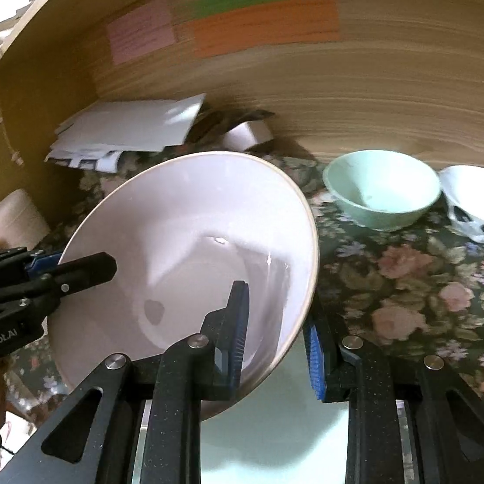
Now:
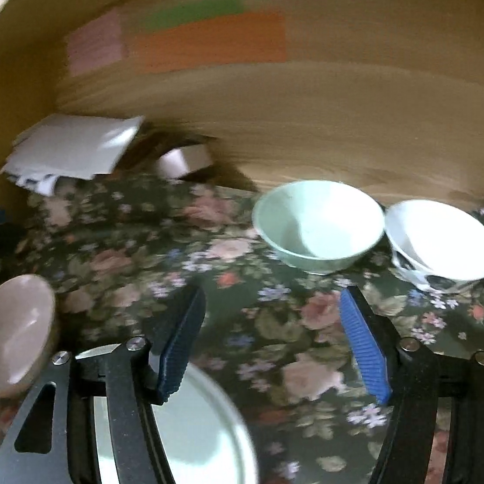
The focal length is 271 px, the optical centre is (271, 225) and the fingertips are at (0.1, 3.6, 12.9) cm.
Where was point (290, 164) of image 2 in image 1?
[346, 136]
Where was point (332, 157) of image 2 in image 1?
[384, 128]
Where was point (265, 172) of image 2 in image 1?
[323, 144]
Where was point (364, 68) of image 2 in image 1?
[409, 47]
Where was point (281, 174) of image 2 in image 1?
[338, 146]
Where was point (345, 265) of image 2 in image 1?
[410, 222]
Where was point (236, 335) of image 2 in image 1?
[325, 288]
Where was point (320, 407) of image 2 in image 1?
[411, 346]
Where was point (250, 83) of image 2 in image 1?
[307, 62]
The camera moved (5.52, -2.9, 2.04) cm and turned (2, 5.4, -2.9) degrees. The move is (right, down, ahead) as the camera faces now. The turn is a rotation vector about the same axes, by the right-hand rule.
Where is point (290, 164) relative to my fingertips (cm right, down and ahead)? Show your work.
In image 1: (346, 136)
Lens distortion: too large to triangulate
Estimated depth ≈ 35.5 cm
Right of the camera ≈ 2.6 cm
Down from the camera ≈ -8.2 cm
From the fingertips = (right, down, depth) - fingertips = (2.6, -8.2, 35.5) - (0.1, 3.6, 12.9) = (2.5, -11.8, 22.6) cm
If I closed now, would that point be between the fingertips? no
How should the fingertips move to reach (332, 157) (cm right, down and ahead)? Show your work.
In image 1: (384, 128)
Lens distortion: too large to triangulate
Estimated depth ≈ 33.2 cm
Right of the camera ≈ 7.8 cm
Down from the camera ≈ -8.8 cm
From the fingertips = (right, down, depth) - fingertips = (7.8, -8.8, 33.2) - (0.1, 3.6, 12.9) = (7.7, -12.4, 20.3) cm
If I closed now, would that point be between the fingertips? no
